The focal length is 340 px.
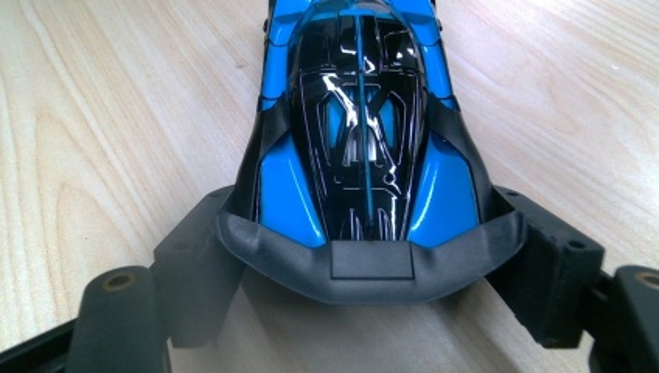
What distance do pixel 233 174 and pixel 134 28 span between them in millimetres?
105

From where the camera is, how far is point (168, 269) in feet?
0.20

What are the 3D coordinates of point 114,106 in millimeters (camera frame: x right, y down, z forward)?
(-88, -33, 138)

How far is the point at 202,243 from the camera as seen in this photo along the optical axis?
0.07 metres

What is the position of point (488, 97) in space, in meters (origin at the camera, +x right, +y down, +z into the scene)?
(0.065, -0.036, 0.136)

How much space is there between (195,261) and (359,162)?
4.0 cm

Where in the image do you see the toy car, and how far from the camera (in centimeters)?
(361,132), 7.9 centimeters

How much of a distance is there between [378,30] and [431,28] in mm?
27

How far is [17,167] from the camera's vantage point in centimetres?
12.4

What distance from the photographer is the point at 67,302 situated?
0.10 metres

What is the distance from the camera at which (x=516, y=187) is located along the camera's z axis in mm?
115

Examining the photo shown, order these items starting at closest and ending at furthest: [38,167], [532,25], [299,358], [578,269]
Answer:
[578,269]
[299,358]
[38,167]
[532,25]

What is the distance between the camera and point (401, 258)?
6.2 centimetres

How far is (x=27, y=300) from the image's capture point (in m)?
0.10

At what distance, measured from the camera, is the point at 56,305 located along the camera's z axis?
0.322 ft

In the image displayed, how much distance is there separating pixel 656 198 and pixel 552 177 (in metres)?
0.03

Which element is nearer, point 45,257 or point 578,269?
point 578,269

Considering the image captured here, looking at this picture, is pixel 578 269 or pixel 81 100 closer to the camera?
pixel 578 269
